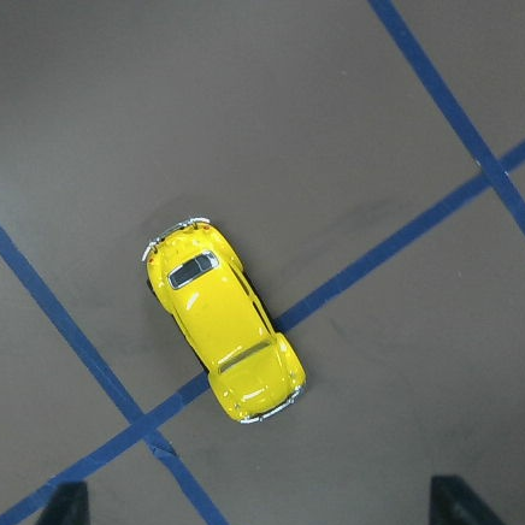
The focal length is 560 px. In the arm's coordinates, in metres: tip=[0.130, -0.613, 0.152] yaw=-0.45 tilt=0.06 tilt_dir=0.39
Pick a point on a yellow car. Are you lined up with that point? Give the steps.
Yellow car: at (196, 277)
Spot straight below the gripper: (228, 391)
Offset right in the image ~ -0.015 m
Offset up in the image ~ 0.059 m
Image right, in the arm's axes = (cos(yaw), sin(yaw)) = (cos(-0.45), sin(-0.45)) = (0.900, -0.435)
Image up, in the arm's axes = (-sin(yaw), cos(yaw)) = (0.435, 0.900)
Move = offset right * image right + offset up * image up = -0.015 * (0.900, -0.435) + 0.059 * (0.435, 0.900) = (0.012, 0.060) m
Target = tip + move = (0.130, -0.613) + (0.012, 0.060) = (0.142, -0.553) m
Length of the move = sqrt(0.012**2 + 0.060**2) = 0.061 m
Lined up (within 0.02 m)? 0.061 >= 0.02, so no
